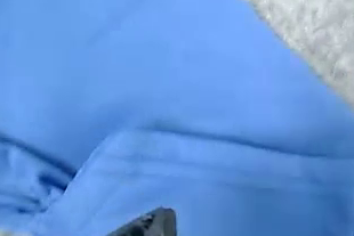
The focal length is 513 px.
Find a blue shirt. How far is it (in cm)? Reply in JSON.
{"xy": [210, 210], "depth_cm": 20.0}
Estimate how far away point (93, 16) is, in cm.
20.4
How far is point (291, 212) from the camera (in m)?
0.21
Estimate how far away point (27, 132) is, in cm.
19.6
